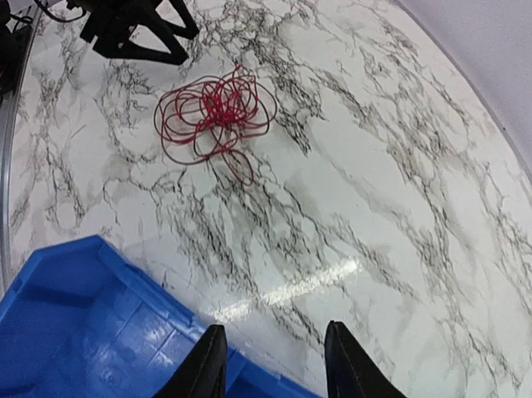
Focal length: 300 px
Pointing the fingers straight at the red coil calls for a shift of 7.1 cm left and 1.2 cm up.
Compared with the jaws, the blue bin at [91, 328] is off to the left.
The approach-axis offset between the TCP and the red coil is 29.3 cm.
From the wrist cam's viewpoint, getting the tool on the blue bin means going down.
